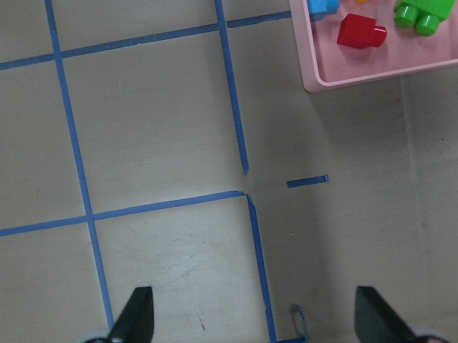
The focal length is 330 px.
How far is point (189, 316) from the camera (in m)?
0.502
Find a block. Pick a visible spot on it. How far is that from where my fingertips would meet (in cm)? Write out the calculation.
Where the fingertips would meet: pixel (256, 291), depth ≈ 16.0 cm
Block: pixel (360, 32), depth ≈ 43.2 cm
Ahead = object depth - fingertip depth = 43.2 - 16.0 = 27.2 cm
Right of the fingertips ≈ 15.6 cm
Down from the fingertips ≈ -24.1 cm
Straight-line distance = sqrt(ahead^2 + right^2 + down^2) = sqrt(27.2^2 + 15.6^2 + (-24.1)^2) = 39.5 cm
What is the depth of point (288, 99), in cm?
47.4
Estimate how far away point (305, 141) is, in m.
0.478
